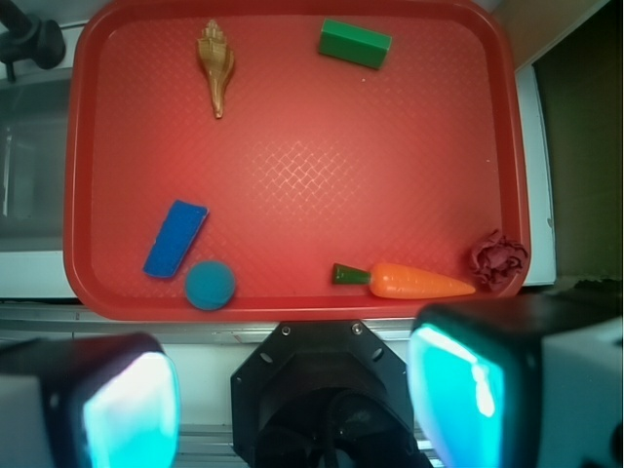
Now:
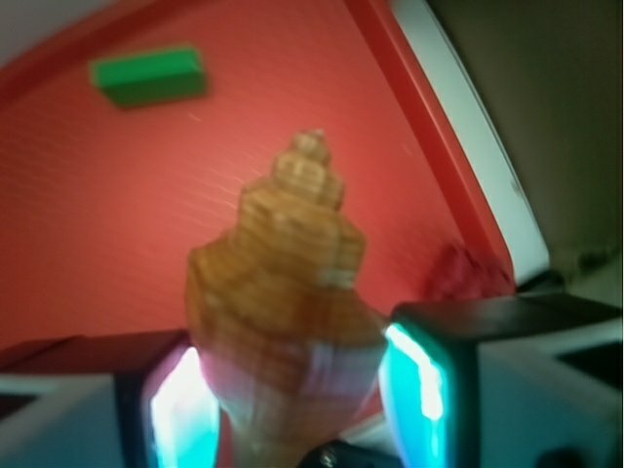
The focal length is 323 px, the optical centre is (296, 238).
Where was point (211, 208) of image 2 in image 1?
[348, 138]
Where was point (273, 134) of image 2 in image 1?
[407, 111]
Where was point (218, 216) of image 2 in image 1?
[350, 146]
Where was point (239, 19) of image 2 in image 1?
[415, 33]
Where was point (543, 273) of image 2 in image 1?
[547, 288]
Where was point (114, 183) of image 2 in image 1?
[293, 95]
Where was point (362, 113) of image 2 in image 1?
[468, 125]
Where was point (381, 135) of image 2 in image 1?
[475, 144]
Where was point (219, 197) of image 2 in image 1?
[356, 134]
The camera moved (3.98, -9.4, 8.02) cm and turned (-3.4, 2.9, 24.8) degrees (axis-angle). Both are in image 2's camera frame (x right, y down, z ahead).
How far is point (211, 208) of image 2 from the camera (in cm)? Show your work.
In image 1: (348, 138)
Lens distortion: small
Without the rotation = (348, 138) rotated by (3.4, -2.9, -24.8) degrees = (281, 108)
Disparity in y = 108 − 208 = -100 px
Pixels from centre = 108 − 238 = -130 px
Depth = (focal length × move down − pixels from centre × move ahead) ÷ disparity = (323 × (-9.4) − (-130) × 8.02) ÷ (-100) = (-3036.2 − (-1042.6)) ÷ (-100) = -1993.6 ÷ (-100) = 19.9 cm
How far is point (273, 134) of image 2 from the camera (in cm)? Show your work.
In image 1: (407, 111)
Lens distortion: small
Without the rotation = (407, 111) rotated by (3.4, -2.9, -24.8) degrees = (324, 58)
Disparity in y = 58 − 134 = -76 px
Pixels from centre = 58 − 238 = -180 px
Depth = (focal length × move down − pixels from centre × move ahead) ÷ disparity = (323 × (-9.4) − (-180) × 8.02) ÷ (-76) = (-3036.2 − (-1443.6)) ÷ (-76) = -1592.6 ÷ (-76) = 21.0 cm
